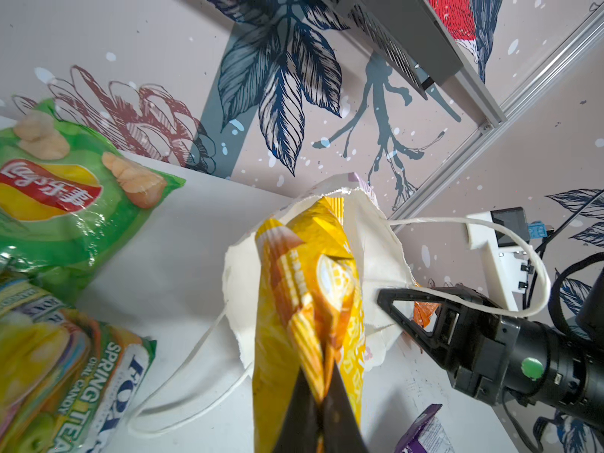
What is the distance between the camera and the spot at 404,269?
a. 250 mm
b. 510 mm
a
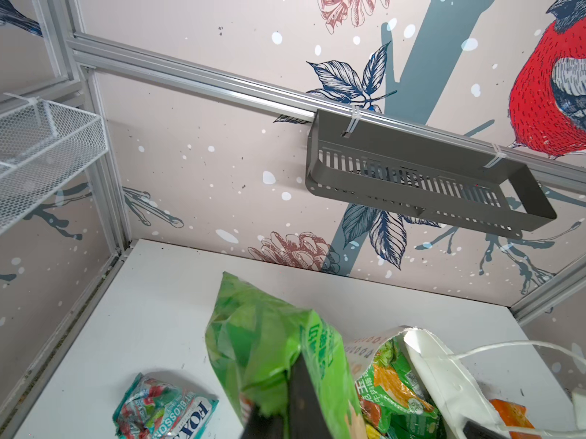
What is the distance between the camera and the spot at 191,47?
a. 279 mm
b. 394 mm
b
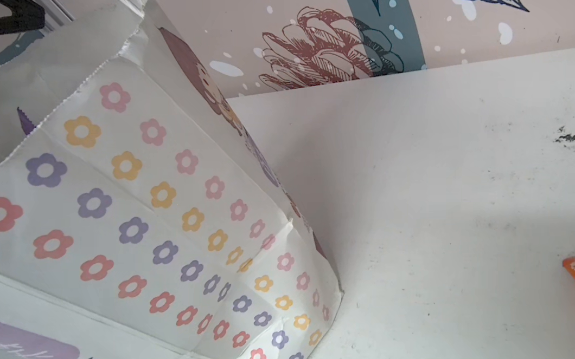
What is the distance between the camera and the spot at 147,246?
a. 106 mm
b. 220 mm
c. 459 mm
b
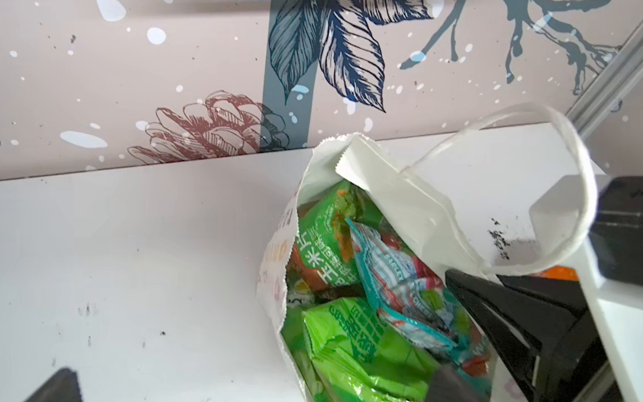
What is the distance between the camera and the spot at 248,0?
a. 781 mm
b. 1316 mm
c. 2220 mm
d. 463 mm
d
